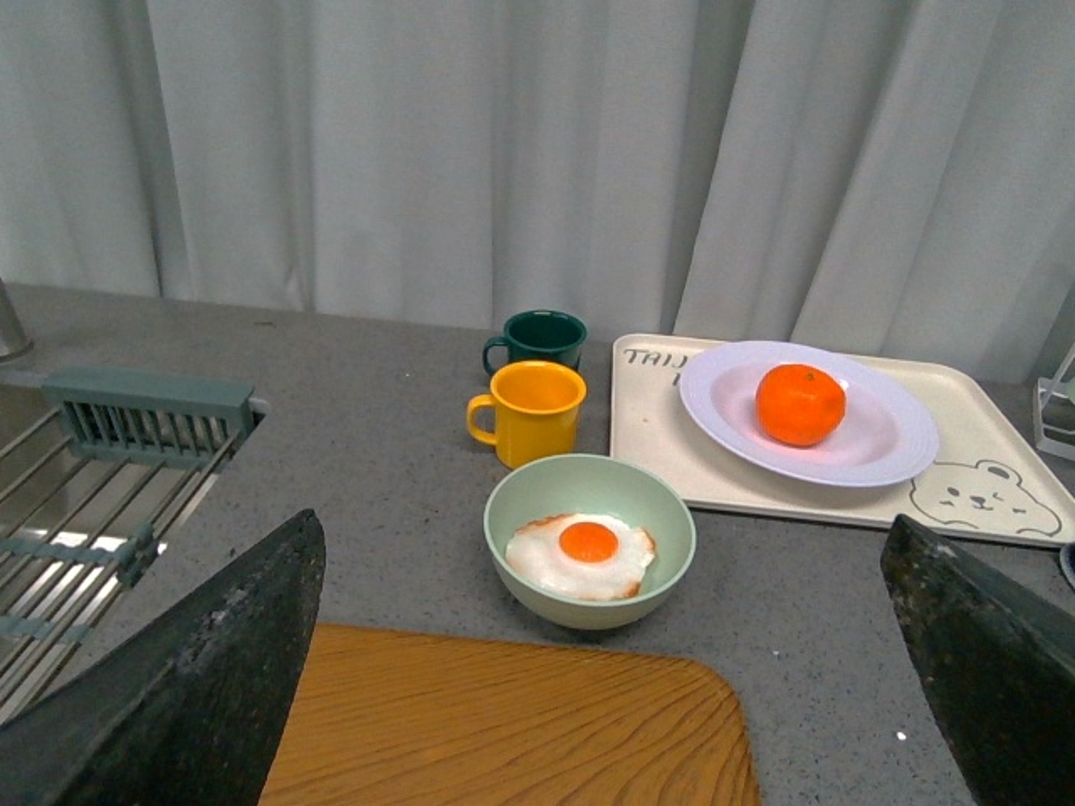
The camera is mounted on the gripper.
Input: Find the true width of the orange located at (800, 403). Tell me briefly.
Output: About 7.2 cm, judging by the image.
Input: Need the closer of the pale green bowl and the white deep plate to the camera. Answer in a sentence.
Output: The nearer one is the pale green bowl.
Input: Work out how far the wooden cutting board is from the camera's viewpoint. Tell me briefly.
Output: Somewhere near 35.7 cm.
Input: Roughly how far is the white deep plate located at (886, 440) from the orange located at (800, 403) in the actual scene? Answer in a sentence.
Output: It's about 11.1 cm.
